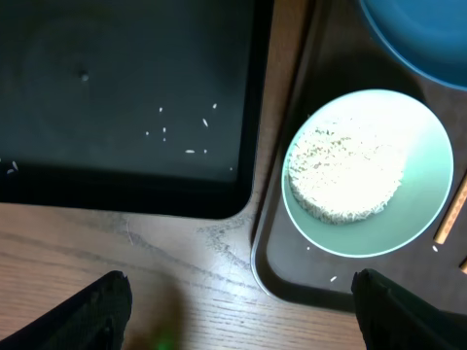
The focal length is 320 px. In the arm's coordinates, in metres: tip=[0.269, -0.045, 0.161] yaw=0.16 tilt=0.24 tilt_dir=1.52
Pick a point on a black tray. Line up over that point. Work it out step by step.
Black tray: pixel (55, 74)
Where the gripper would land: (227, 170)
Offset right in the image ≈ -0.130 m
Offset up in the image ≈ 0.076 m
Image right, in the arm's axes = (cos(yaw), sin(yaw)) = (cos(0.16), sin(0.16)) = (0.987, 0.159)
Image up, in the arm's axes = (-sin(yaw), cos(yaw)) = (-0.159, 0.987)
Move = offset right × image right + offset up × image up = -0.130 × (0.987, 0.159) + 0.076 × (-0.159, 0.987) = (-0.140, 0.054) m
Goal = tip + move = (0.269, -0.045) + (-0.140, 0.054) = (0.129, 0.009) m
Distance to move = √((-0.140)² + 0.054²) = 0.150 m
Lined up before the move (within 0.02 m)? 0.150 ≥ 0.02, so no
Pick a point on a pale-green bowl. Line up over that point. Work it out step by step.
Pale-green bowl: pixel (365, 238)
Where the gripper would land: (227, 170)
Offset right in the image ≈ 0.108 m
Offset up in the image ≈ -0.049 m
Image right, in the arm's axes = (cos(yaw), sin(yaw)) = (cos(0.16), sin(0.16)) = (0.987, 0.159)
Image up, in the arm's axes = (-sin(yaw), cos(yaw)) = (-0.159, 0.987)
Move = offset right × image right + offset up × image up = 0.108 × (0.987, 0.159) + (-0.049) × (-0.159, 0.987) = (0.114, -0.031) m
Goal = tip + move = (0.269, -0.045) + (0.114, -0.031) = (0.383, -0.076) m
Distance to move = √(0.114² + (-0.031)²) = 0.118 m
Lined up before the move (within 0.02 m)? 0.118 ≥ 0.02, so no
